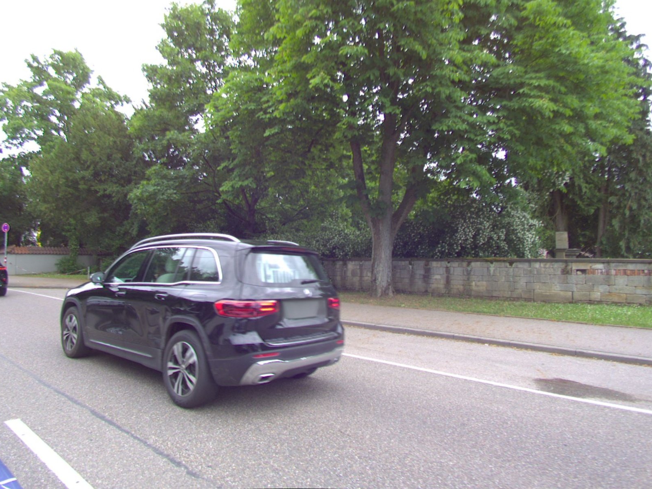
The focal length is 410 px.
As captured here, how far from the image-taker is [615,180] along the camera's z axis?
21.1m

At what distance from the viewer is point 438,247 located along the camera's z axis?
580 inches

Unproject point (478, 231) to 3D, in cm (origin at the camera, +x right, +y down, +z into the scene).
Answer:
(516, -44, 1423)

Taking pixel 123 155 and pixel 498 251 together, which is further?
pixel 123 155

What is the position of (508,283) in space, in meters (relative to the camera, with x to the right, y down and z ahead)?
(5.75, 1.20, 13.34)

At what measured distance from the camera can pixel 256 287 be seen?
4612 millimetres

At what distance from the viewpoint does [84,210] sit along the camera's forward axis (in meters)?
22.6

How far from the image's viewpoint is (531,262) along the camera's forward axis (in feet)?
42.6

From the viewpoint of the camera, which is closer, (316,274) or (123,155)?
(316,274)

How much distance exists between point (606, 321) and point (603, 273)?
329cm

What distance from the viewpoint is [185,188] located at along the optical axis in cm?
1659

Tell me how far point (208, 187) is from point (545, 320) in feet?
49.5

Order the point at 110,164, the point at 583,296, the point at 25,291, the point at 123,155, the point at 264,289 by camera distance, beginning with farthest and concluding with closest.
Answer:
the point at 123,155
the point at 110,164
the point at 25,291
the point at 583,296
the point at 264,289

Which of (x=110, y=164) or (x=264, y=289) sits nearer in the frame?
(x=264, y=289)

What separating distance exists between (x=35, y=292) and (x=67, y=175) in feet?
25.5

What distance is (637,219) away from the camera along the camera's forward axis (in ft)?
68.8

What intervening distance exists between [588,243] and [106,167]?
28.3m

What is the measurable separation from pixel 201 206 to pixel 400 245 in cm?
988

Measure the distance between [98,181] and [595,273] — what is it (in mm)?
23433

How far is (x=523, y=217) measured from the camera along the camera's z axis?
46.7ft

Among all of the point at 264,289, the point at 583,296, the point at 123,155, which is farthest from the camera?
the point at 123,155

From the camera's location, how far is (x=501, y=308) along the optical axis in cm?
1137

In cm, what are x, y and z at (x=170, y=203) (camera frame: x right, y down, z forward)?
(-655, -165, 1664)
